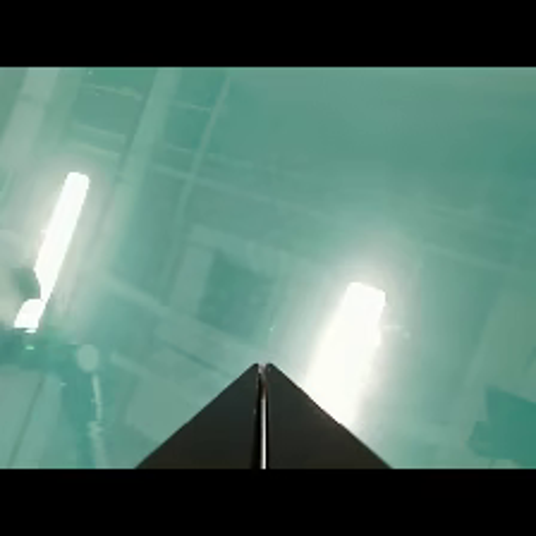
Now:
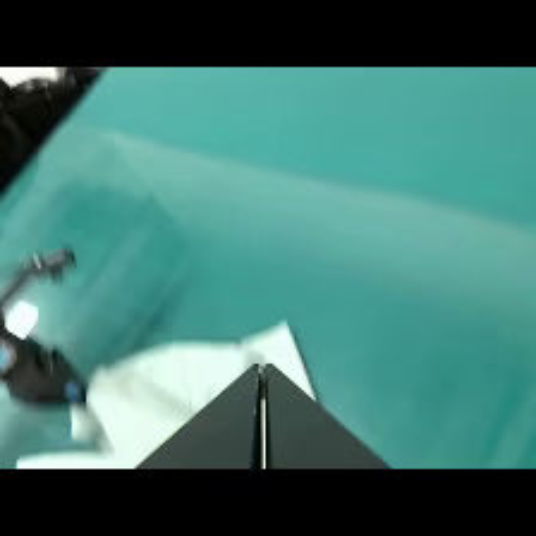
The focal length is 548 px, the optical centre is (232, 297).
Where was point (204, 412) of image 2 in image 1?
on the gripper
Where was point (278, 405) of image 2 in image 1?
on the gripper
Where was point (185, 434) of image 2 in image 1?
on the gripper
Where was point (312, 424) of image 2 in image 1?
on the gripper
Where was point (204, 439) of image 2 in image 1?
on the gripper
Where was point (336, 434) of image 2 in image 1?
on the gripper
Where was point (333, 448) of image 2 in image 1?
on the gripper
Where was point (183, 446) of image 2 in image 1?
on the gripper
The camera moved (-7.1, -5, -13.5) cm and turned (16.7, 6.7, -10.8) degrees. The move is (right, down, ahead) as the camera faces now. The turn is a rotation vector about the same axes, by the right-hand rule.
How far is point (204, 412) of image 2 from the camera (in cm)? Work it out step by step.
In image 1: it moves with the camera, so can't triangulate
Estimated depth ~ 12.9 cm
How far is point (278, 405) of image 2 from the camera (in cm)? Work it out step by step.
In image 1: it moves with the camera, so can't triangulate
Estimated depth ~ 13.4 cm
